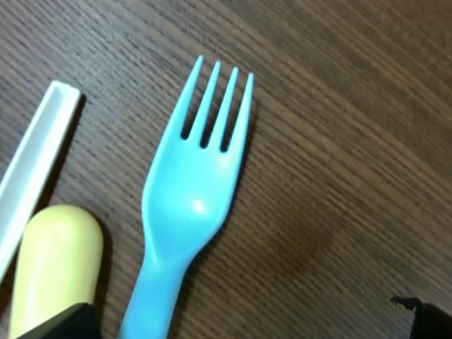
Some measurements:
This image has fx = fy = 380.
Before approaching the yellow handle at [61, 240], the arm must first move 0.054 meters to the left and 0.011 meters up.
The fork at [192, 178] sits 0.045 meters from the gripper's fingertips.
